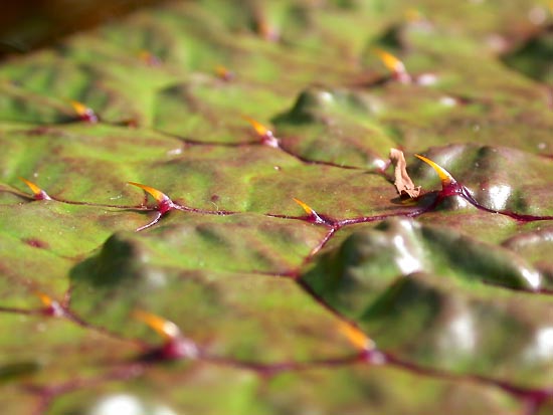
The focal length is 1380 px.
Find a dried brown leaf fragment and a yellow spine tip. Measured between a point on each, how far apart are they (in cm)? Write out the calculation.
Dried brown leaf fragment: pixel (402, 175), depth ≈ 34.8 cm
Yellow spine tip: pixel (158, 325), depth ≈ 27.6 cm
Difference in the image plane ≈ 6.4 cm
Depth difference = 34.8 − 27.6 = 7.2 cm
Total distance = √(difference in the image plane² + depth difference²) = √(6.4² + 7.2²) = 9.6 cm
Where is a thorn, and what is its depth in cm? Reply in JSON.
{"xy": [168, 336], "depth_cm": 27.7}
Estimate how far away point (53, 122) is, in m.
0.412
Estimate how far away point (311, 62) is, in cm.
46.1
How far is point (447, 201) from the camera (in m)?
0.333
